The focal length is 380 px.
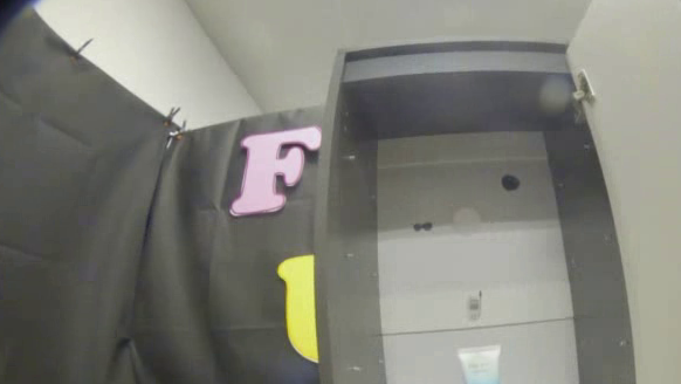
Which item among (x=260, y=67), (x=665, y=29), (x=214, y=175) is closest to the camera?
(x=665, y=29)

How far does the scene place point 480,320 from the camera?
62.7 centimetres

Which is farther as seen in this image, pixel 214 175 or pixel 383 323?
pixel 214 175

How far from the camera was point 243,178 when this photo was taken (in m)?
1.324

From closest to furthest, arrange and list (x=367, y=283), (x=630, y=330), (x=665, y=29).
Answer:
(x=665, y=29)
(x=630, y=330)
(x=367, y=283)

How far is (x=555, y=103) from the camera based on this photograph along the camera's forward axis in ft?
2.084

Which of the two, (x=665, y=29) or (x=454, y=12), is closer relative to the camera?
(x=665, y=29)

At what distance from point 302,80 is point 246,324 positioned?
8.177ft

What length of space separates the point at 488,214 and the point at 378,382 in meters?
0.441

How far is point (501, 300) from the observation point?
24.94 inches

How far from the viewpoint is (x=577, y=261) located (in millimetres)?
557

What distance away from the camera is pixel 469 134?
2.758 ft

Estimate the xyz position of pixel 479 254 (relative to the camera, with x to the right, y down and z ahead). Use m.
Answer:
(0.274, 0.139, 0.693)

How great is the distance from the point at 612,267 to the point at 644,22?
38.3 centimetres

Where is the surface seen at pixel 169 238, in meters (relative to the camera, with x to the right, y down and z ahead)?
(-0.622, 0.139, 1.228)

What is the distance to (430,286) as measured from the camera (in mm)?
690

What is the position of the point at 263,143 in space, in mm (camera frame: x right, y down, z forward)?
(-298, -215, 1398)

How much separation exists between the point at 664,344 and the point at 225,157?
1.429m

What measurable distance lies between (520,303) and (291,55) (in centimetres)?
267.1

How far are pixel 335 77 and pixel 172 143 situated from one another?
3.735 ft

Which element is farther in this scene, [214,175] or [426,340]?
[214,175]

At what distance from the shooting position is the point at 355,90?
66.1 cm

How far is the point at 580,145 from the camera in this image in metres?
0.522
